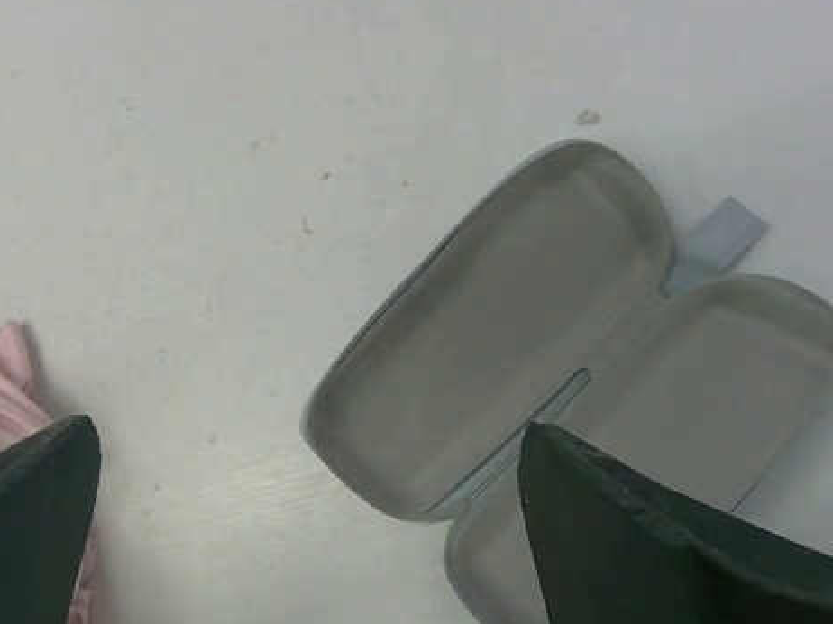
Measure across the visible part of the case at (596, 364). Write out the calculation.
Physical size ≈ 19.1 cm
Edges: (441, 520), (749, 212)
Size in pixels = √((749 - 441)² + (520 - 212)²) = 436 px
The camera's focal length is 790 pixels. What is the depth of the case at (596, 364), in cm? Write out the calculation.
Depth = focal length × physical size / size in pixels = 790 × 19.1 / 436 = 34.6 cm
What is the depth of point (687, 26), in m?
0.367
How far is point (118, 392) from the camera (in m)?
0.414
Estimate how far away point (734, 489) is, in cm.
31.6
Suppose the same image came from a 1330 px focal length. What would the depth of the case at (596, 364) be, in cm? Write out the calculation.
Depth = focal length × physical size / size in pixels = 1330 × 19.1 / 436 = 58.3 cm
